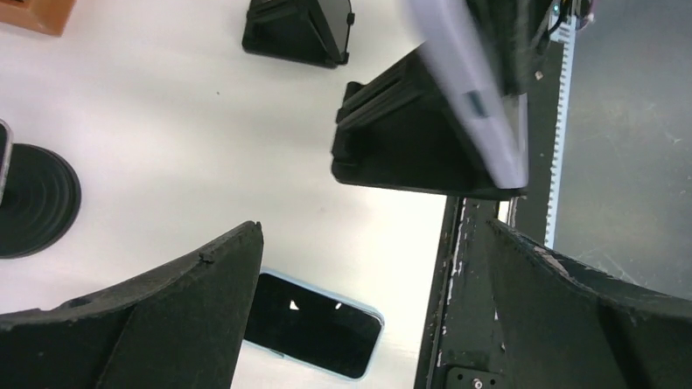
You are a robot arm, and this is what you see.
which way from the small black stand at pixel (282, 37) are the jaws in the image, right or left? -> right
Which way along the left-right axis of the frame is the hand from the phone stand at pixel (39, 204)? -> right
If the small black stand at pixel (282, 37) were slid to the phone stand at pixel (39, 204), which way would it move in the image, down or up? -> down
